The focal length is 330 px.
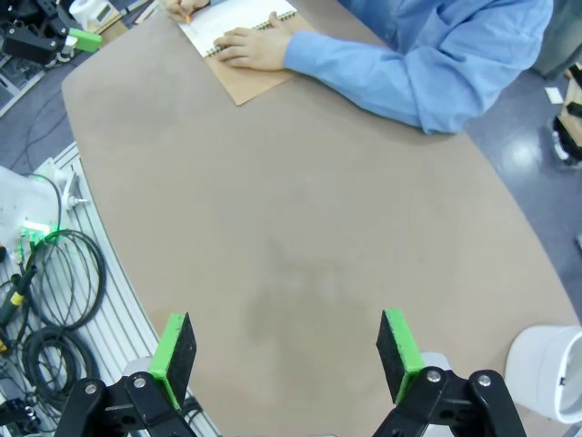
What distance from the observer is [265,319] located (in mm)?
453

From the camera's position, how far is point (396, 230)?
468 mm

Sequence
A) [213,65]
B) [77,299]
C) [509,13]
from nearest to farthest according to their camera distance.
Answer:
[509,13] < [213,65] < [77,299]

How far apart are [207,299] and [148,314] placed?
0.101m

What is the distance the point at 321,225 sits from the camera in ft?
1.562

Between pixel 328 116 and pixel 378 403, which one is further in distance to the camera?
pixel 328 116

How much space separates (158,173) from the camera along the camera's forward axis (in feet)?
1.669

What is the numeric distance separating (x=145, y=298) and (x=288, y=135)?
1.109ft

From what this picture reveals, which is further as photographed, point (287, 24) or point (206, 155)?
point (287, 24)

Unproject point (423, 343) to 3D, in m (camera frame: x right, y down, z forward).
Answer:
(0.191, 0.167, 0.433)

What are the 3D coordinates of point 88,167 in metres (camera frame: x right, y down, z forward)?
(-0.372, -0.110, 0.522)

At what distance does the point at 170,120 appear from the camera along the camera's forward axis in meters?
0.529

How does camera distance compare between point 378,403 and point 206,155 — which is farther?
point 206,155

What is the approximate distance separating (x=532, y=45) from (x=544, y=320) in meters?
0.444

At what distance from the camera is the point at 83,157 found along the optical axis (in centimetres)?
52.8

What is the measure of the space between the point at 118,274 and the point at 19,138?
80.56 inches

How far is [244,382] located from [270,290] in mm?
140

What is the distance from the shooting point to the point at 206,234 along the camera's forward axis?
48.3 cm

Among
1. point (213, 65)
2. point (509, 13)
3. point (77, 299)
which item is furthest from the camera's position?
point (77, 299)

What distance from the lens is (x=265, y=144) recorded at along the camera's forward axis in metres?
0.508

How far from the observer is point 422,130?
1.640 feet

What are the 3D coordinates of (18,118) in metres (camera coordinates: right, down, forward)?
(-2.039, -0.814, 1.763)

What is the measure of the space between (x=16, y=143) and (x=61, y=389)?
6.809ft
